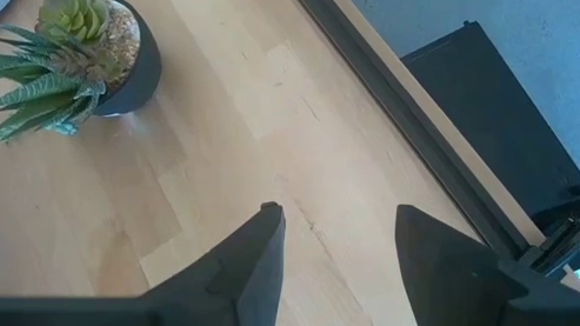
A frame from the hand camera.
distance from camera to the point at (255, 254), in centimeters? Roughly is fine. 8 cm
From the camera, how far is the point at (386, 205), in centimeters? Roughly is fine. 30 cm
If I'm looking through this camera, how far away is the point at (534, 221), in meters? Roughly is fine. 0.27 m
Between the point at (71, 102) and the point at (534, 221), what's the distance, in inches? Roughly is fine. 14 in
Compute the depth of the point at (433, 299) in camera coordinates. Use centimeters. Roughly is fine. 8 cm
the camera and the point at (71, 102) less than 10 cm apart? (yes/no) No
